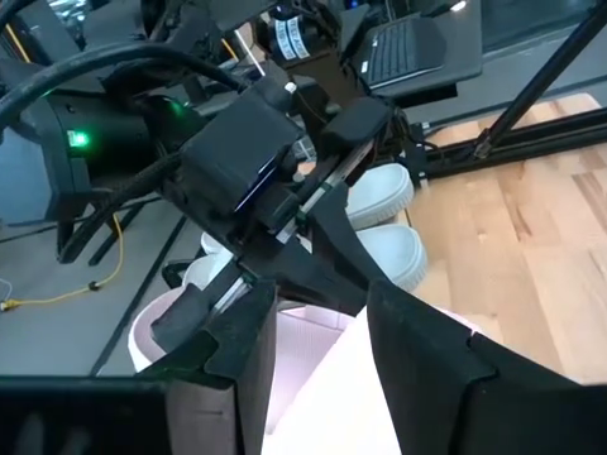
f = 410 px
[request] From the camera, how far is the surface at (553, 161)? A rough figure will do.
[reply] about 66 cm
[request] Quick one: the surface at (592, 422) or the surface at (560, 176), which is farther out from the camera?
[reply] the surface at (560, 176)
[request] How far from the surface at (43, 243) is the surface at (560, 176)? A rough figure will do.
[reply] about 400 cm
